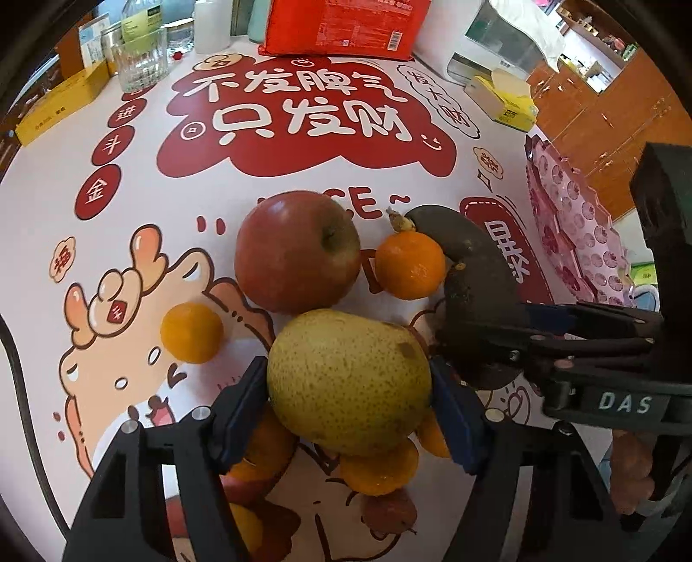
- Who's farther from the camera here, the spot at pixel (367, 258) or the spot at pixel (469, 340)?
Options: the spot at pixel (367, 258) | the spot at pixel (469, 340)
- the spot at pixel (367, 258)
- Who's farther from the camera here, the spot at pixel (326, 507) or the spot at pixel (158, 110)?
Options: the spot at pixel (158, 110) | the spot at pixel (326, 507)
- the spot at pixel (158, 110)
- Who's farther from the camera here, the spot at pixel (259, 191) or the spot at pixel (252, 311)?
Options: the spot at pixel (259, 191) | the spot at pixel (252, 311)
- the spot at pixel (259, 191)
- the depth at the spot at pixel (367, 489)?
Options: 10.2 centimeters | 5.5 centimeters | 1.6 centimeters | 3.0 centimeters
- 10.2 centimeters
- The spot at pixel (469, 340) to the spot at pixel (252, 311), how far?
Options: 7.6 centimeters | 12.0 centimeters | 18.9 centimeters
- 12.0 centimeters
